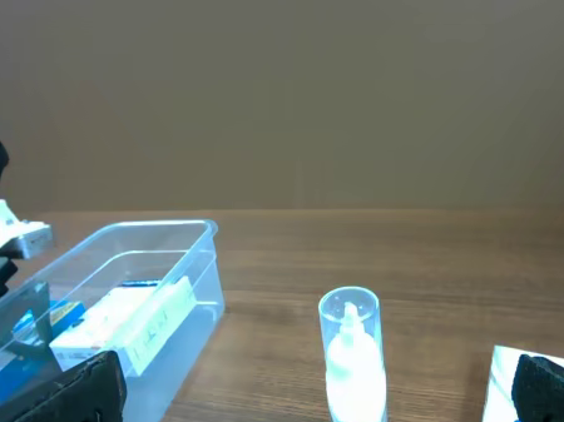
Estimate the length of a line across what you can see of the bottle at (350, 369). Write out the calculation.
True size: about 2.9 cm
Edge pixels: (326, 371), (383, 367)
Size in the image = sqrt((383 - 326)^2 + (371 - 367)^2) = 57 px
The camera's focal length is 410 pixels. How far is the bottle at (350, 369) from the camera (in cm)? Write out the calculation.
Distance = focal length * true size / size in the image = 410 * 2.9 / 57 = 20.9 cm
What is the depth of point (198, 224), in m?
0.398
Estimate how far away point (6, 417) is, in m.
0.062
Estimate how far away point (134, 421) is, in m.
0.278
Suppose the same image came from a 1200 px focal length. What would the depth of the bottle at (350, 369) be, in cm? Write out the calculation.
Distance = focal length * true size / size in the image = 1200 * 2.9 / 57 = 61.1 cm
